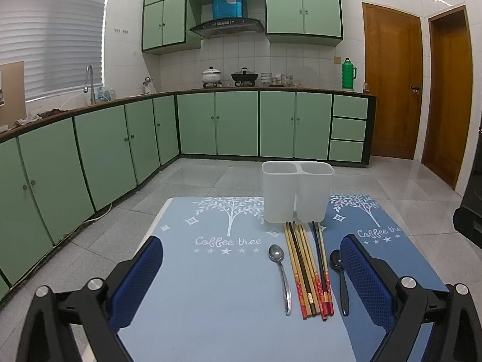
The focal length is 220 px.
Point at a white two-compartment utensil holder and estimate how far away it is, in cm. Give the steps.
Position in the image: (305, 181)
Endpoints: (263, 191), (330, 191)
Apparent size = 330 - 263 = 67 px
Real size: about 14.4 cm
Distance = focal length * real size / apparent size = 220 * 14.4 / 67 = 47.3 cm
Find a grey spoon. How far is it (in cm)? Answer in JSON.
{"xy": [276, 252], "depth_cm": 38.5}
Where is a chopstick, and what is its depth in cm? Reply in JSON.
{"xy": [286, 229], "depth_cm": 45.3}
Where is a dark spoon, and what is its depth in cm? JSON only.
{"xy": [333, 259], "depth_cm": 35.4}
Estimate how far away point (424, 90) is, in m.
2.078
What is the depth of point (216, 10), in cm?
200.7
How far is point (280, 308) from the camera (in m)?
0.277
